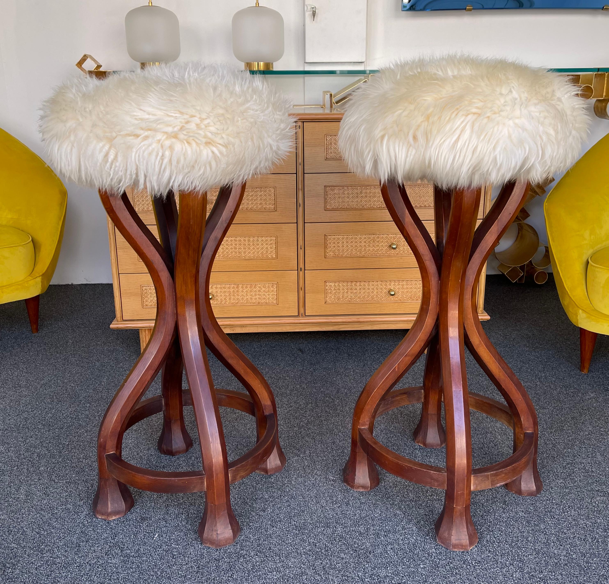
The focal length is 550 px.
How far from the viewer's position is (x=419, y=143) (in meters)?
0.92

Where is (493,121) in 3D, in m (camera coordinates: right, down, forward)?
(0.30, -0.27, 0.88)

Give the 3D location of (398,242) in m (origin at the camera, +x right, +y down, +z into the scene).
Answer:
(0.32, -0.17, 1.86)

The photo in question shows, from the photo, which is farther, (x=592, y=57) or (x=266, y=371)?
(x=592, y=57)

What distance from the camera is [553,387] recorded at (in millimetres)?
1716

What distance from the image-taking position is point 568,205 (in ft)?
5.83

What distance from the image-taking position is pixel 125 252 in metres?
1.81

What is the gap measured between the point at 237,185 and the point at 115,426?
55cm

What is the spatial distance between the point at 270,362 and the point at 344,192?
641 millimetres

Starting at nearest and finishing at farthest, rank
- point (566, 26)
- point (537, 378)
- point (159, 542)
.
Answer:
point (159, 542)
point (537, 378)
point (566, 26)

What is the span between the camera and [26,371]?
6.06 feet

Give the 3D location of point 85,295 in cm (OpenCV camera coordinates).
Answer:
(-104, 2, 261)

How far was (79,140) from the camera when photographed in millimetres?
902

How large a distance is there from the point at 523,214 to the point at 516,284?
13.5 inches

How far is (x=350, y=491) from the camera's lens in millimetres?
1246

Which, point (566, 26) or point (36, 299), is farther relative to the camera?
point (566, 26)

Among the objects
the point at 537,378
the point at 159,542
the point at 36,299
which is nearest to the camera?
the point at 159,542

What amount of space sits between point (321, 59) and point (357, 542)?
6.48 ft

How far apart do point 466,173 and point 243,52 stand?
166cm

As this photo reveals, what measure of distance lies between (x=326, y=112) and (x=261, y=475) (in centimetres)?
122

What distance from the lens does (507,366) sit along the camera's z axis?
1146 millimetres

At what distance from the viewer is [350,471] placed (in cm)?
127

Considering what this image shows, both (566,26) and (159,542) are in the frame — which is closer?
(159,542)
